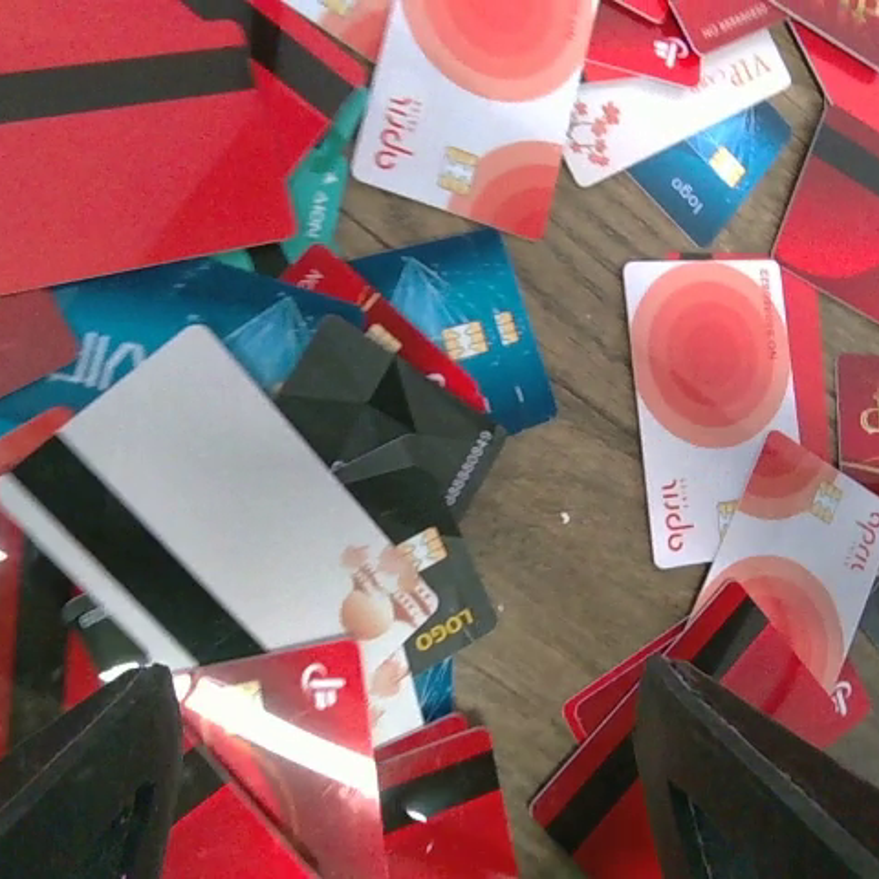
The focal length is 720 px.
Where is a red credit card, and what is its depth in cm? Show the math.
Position in the image: (444, 813)
Edge pixels: (383, 816), (503, 801)
Size in the image = sqrt((503 - 383)^2 + (816 - 801)^2) = 121 px
Real size ≈ 3.1 cm
Depth = focal length * real size / size in the image = 720 * 3.1 / 121 = 18.4 cm
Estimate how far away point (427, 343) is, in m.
0.176
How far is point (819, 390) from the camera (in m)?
0.216
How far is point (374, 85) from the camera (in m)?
0.181
